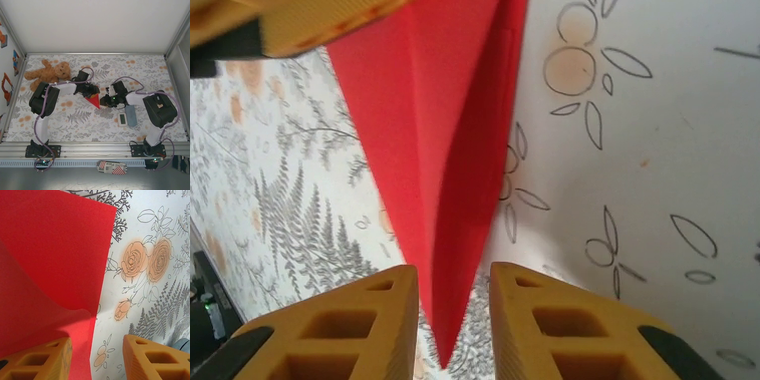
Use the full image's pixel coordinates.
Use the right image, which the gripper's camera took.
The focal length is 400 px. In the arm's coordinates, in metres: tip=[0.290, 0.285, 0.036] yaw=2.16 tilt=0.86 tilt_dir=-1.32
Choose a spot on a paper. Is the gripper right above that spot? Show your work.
Paper: pixel (442, 151)
Going straight down, the gripper lands at: (514, 252)
Gap right in the image ≈ -0.023 m
Gap up in the image ≈ 0.025 m
Image right, in the arm's axes = (cos(yaw), sin(yaw)) = (cos(2.16), sin(2.16)) = (-0.556, 0.831)
Image up, in the arm's axes = (-sin(yaw), cos(yaw)) = (-0.831, -0.556)
Move = gap right × image right + gap up × image up = -0.023 × (-0.556, 0.831) + 0.025 × (-0.831, -0.556) = (-0.008, -0.033) m
Goal = tip + move = (0.290, 0.285) + (-0.008, -0.033) = (0.282, 0.252) m
Length of the move = √((-0.008)² + (-0.033)²) = 0.034 m
Lined up (within 0.02 m)? 0.034 ≥ 0.02, so no
